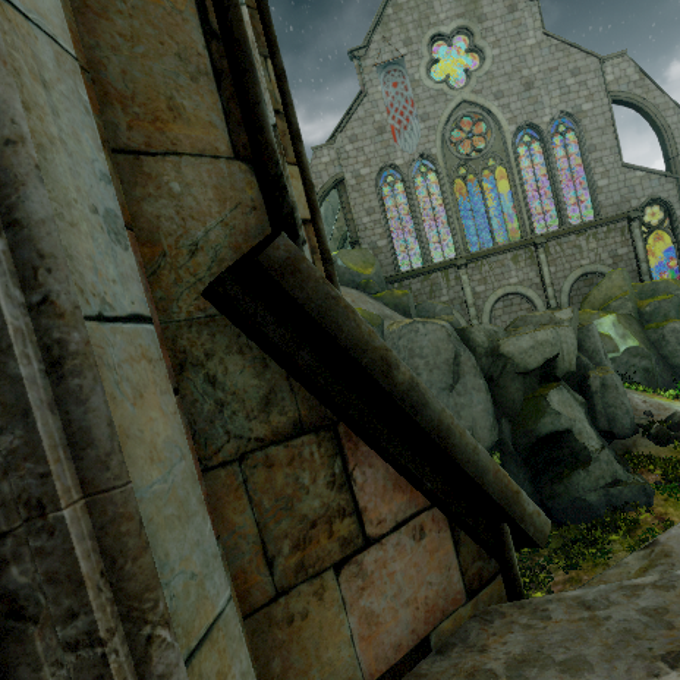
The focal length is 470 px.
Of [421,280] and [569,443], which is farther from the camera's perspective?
[421,280]

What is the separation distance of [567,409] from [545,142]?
829 inches

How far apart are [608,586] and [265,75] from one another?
4399mm

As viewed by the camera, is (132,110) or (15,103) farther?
(132,110)

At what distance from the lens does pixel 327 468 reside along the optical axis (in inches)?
62.9

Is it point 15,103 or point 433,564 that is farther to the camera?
point 433,564

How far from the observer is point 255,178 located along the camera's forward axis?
1659 mm

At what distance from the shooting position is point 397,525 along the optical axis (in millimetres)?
1732

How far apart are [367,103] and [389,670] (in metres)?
34.1

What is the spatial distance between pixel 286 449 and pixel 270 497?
0.53 ft

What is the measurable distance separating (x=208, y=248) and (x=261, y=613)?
113cm

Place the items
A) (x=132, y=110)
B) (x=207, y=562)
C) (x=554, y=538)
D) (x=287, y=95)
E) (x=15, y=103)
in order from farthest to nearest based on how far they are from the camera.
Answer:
(x=554, y=538), (x=287, y=95), (x=132, y=110), (x=207, y=562), (x=15, y=103)

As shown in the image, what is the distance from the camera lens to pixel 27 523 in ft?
2.36

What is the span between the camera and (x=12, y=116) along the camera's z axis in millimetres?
829

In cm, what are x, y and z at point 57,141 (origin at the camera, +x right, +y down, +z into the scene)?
(-58, -40, 105)

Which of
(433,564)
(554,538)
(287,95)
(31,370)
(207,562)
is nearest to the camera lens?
(31,370)

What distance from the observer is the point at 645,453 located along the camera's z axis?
674 inches

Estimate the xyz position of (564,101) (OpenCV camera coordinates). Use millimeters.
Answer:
(13883, -14429, 30115)

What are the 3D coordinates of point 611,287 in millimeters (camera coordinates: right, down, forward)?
(16013, -2936, 27502)

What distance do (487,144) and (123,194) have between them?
108 feet

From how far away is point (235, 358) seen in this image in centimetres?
148

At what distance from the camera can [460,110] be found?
31005 mm

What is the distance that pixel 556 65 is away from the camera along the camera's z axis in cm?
3023
